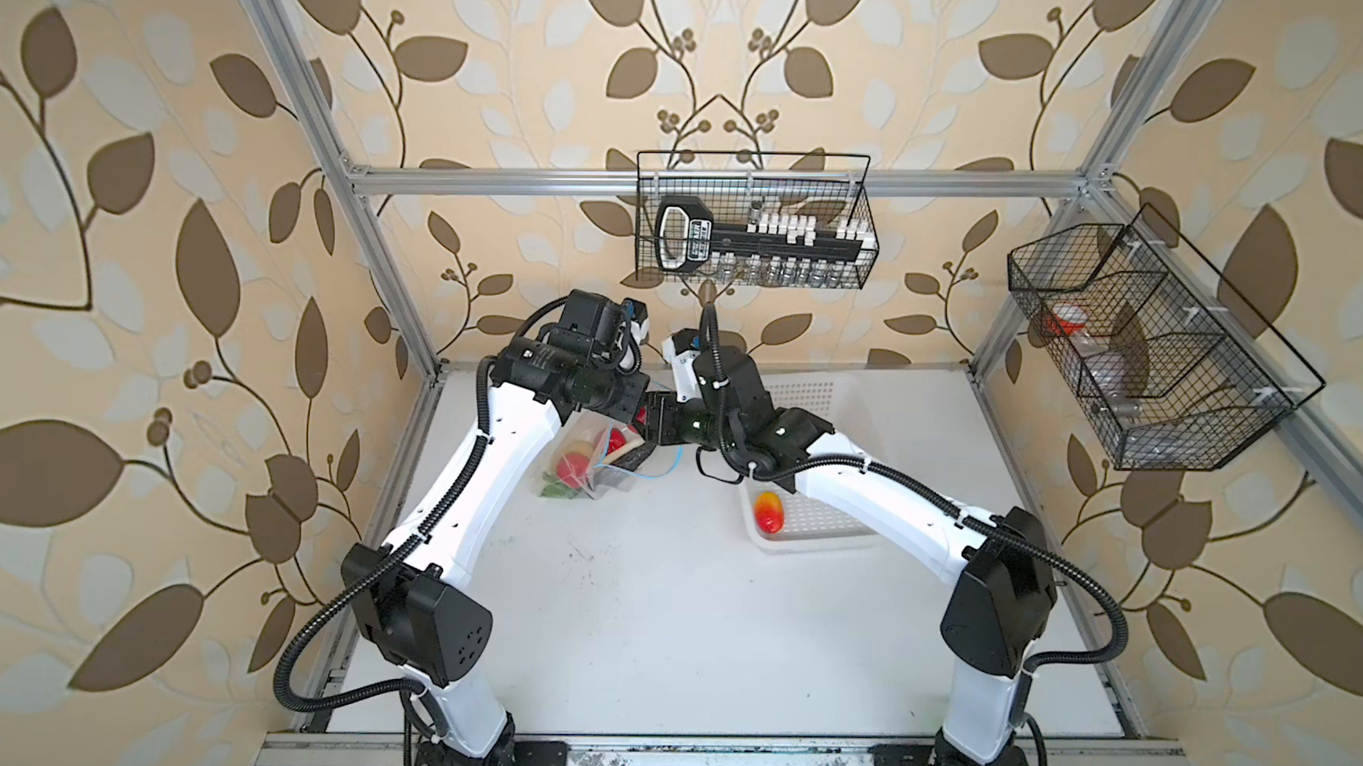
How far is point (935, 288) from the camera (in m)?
1.107
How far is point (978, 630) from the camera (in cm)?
47.9
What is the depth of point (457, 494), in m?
0.474
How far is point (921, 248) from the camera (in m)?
1.040
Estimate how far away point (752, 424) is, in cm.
63.4
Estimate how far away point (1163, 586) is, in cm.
80.6
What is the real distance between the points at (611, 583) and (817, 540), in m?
0.331
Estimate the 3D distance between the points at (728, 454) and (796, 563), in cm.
38.5
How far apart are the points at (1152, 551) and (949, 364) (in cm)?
53.1
